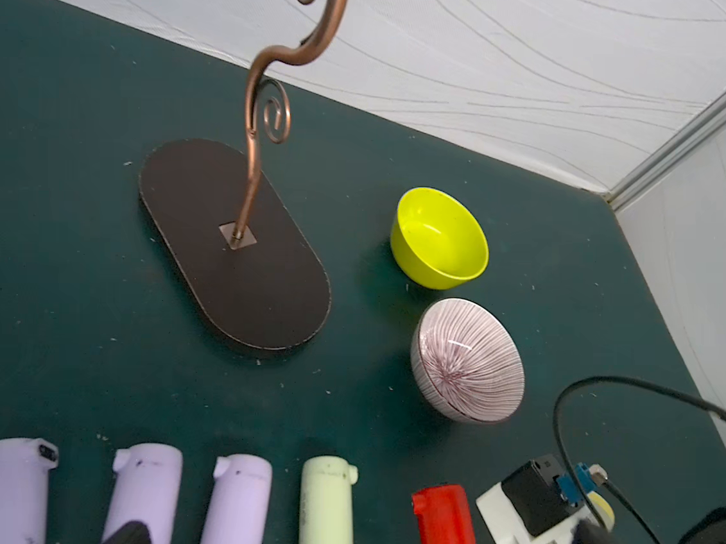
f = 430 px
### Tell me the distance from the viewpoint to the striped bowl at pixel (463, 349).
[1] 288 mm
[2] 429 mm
2

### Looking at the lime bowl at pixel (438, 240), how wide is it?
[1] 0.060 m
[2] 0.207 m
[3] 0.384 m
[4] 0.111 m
4

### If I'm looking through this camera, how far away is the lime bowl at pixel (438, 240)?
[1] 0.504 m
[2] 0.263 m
1

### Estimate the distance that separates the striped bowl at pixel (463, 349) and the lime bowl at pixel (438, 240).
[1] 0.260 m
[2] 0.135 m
2

